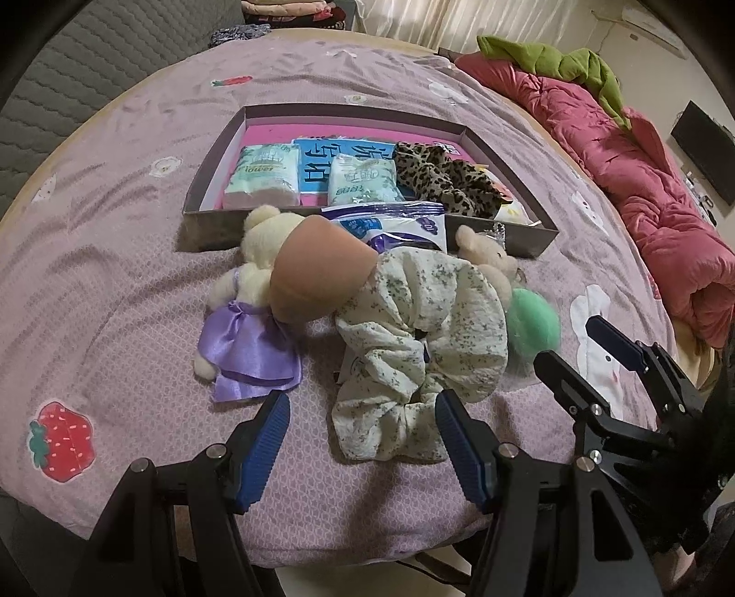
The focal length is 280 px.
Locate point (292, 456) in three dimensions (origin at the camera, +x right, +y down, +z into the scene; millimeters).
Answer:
(-37, 69, 128)

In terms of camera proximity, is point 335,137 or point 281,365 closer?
point 281,365

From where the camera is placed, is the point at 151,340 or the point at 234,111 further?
the point at 234,111

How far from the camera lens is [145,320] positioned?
0.446 ft

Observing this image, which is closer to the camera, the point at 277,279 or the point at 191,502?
the point at 191,502

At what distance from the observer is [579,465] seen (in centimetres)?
6.0

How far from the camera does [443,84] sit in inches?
18.40

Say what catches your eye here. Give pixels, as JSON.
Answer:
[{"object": "floral scrunchie", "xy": [423, 340]}]

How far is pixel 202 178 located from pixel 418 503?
0.261 m

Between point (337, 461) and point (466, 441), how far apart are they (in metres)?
0.077

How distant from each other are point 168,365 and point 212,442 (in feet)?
0.166

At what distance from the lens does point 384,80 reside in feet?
1.337

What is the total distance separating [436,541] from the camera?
0.128m

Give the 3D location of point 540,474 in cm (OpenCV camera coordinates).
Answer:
(5.4, 4.7, 6.5)

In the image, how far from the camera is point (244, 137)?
0.251 metres

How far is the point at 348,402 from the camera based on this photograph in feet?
0.413

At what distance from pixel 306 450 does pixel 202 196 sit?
0.607ft

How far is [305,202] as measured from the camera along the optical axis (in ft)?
0.667
